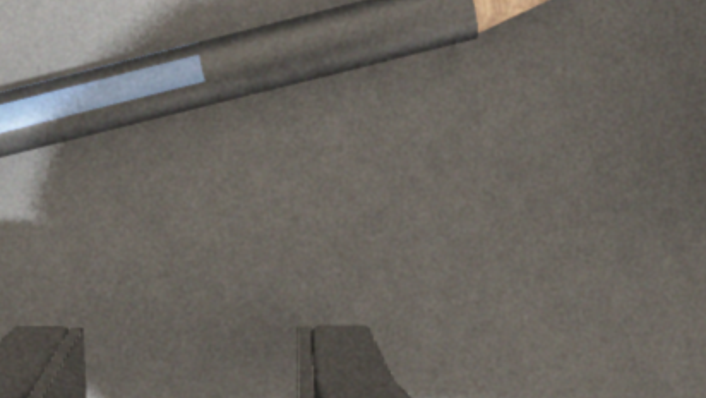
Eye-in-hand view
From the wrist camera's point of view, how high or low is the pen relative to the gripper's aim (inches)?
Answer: Up: 2.0 inches
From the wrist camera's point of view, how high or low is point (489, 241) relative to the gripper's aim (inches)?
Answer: Up: 0.7 inches
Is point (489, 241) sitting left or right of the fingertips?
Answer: Right
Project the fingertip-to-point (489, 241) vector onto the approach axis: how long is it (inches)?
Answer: 0.5 inches
